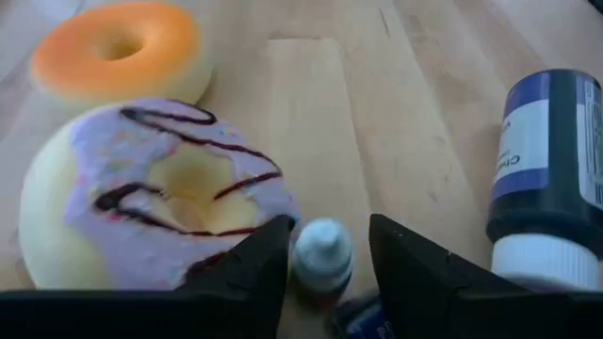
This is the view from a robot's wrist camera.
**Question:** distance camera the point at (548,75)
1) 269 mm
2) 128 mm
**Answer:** 2

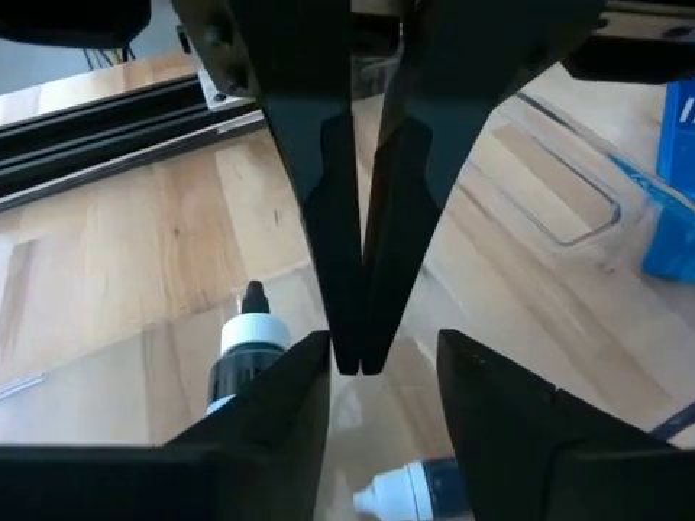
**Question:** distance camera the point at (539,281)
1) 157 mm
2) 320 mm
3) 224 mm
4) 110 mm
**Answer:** 3

